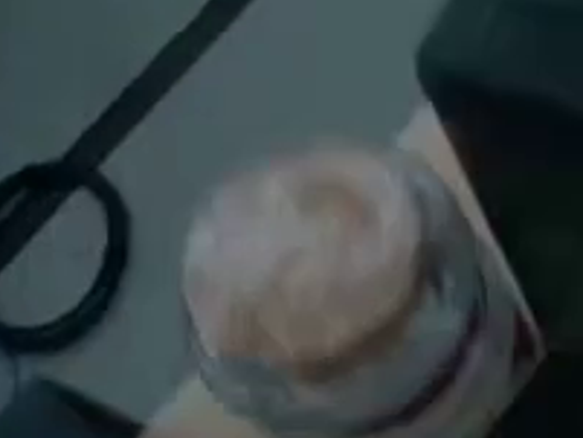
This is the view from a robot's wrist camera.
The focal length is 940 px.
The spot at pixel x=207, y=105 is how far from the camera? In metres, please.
1.48 meters
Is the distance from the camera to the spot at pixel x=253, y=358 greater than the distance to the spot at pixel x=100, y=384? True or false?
false
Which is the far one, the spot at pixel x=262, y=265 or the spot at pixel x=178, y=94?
the spot at pixel x=178, y=94
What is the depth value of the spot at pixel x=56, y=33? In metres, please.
1.69 meters
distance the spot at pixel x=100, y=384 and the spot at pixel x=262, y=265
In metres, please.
1.25 meters
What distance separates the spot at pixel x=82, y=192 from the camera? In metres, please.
1.49 meters
